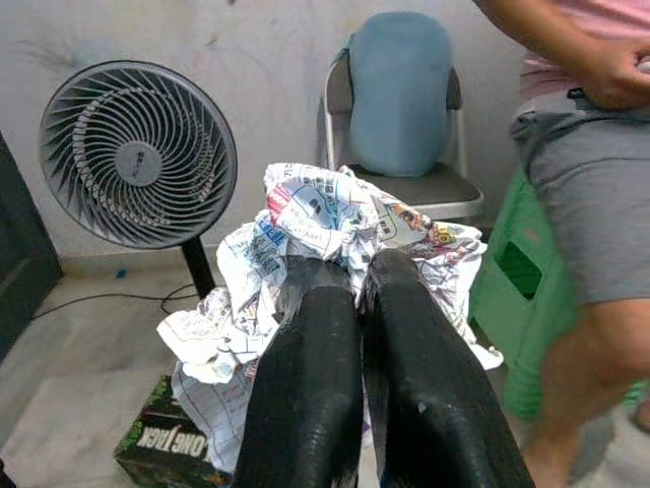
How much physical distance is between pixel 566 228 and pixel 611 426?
1.618 feet

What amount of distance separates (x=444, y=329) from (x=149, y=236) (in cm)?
59.9

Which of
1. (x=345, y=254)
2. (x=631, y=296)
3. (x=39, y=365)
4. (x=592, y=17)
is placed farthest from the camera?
(x=39, y=365)

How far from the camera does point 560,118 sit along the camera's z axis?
2.176 ft

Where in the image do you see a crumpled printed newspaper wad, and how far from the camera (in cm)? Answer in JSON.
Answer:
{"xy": [325, 229], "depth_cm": 9.2}

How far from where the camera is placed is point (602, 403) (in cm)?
64.4

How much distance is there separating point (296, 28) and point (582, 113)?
793mm

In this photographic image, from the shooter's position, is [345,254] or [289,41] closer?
[345,254]

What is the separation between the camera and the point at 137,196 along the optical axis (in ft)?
1.900

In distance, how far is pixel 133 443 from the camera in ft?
2.554

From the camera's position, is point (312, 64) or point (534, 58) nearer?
point (534, 58)

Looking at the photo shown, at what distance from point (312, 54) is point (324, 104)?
0.142m

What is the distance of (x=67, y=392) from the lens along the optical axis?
39.97 inches

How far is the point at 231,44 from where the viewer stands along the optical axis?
1140mm

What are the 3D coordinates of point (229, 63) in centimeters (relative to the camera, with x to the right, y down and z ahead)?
(-27.1, -50.1, 116.2)

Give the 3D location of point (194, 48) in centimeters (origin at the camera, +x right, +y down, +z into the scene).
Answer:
(-36.0, -53.2, 113.5)

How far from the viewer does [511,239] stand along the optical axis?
0.927 meters

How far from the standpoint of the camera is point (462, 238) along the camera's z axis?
0.371 feet
